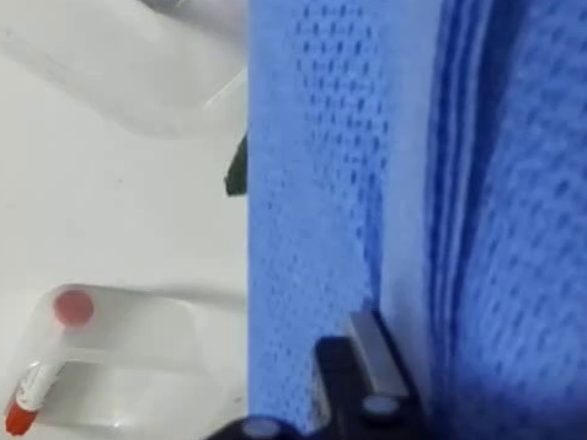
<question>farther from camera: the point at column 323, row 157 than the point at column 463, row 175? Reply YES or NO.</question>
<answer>YES</answer>
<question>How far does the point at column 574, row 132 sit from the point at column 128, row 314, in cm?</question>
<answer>39.1</answer>
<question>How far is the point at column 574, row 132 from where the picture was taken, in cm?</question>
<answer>11.2</answer>
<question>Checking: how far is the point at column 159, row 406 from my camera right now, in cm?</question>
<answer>57.8</answer>
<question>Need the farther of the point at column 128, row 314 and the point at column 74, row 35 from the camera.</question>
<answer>point at column 128, row 314</answer>
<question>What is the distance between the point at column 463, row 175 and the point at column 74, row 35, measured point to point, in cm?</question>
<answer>25.8</answer>
